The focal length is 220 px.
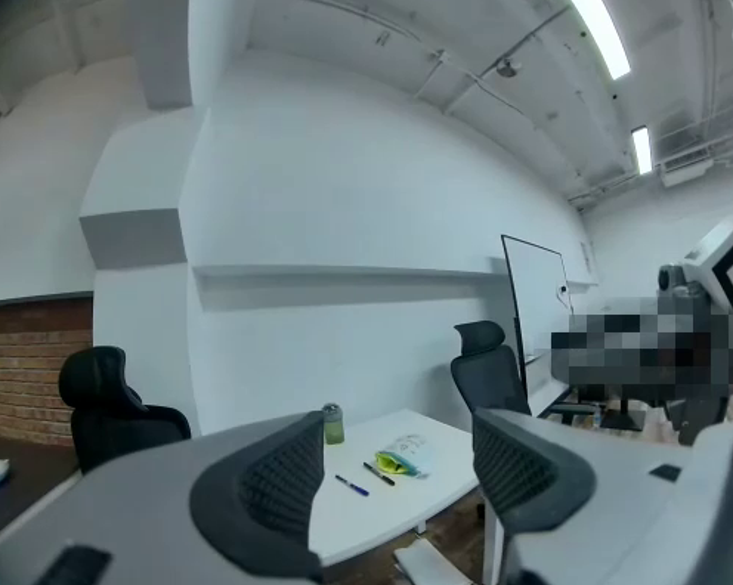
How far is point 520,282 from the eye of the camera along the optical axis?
4.210 ft

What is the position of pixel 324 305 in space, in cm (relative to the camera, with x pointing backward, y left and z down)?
(-107.2, 20.3, 5.9)

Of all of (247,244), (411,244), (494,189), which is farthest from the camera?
(494,189)

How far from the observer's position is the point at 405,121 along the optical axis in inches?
55.59

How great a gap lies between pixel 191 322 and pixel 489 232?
1.849 m

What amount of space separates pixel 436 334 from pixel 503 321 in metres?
0.721

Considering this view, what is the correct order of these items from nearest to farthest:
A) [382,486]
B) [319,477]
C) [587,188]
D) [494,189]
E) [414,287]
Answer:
[319,477] → [382,486] → [414,287] → [494,189] → [587,188]

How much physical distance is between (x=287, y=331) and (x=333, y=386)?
1.078 ft

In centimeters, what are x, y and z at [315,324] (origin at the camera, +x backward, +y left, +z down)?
(-103.6, 23.9, 14.7)

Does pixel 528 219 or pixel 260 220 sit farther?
pixel 528 219

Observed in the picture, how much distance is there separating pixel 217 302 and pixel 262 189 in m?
0.516

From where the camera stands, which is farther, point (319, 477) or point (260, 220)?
point (260, 220)

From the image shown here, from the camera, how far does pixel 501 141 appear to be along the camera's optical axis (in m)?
1.975

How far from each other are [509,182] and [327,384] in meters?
2.420

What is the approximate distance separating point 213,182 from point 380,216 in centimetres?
78.4

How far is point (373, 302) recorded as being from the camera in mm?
1170

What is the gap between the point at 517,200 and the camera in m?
1.860

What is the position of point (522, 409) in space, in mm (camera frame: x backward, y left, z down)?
(-900, -797, 617)

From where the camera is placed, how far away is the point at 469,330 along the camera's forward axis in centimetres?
102.4

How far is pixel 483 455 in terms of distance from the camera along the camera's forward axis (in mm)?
69

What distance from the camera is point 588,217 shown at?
9.663 ft

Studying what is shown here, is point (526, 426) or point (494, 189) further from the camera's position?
point (494, 189)

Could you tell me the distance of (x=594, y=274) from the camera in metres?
2.786
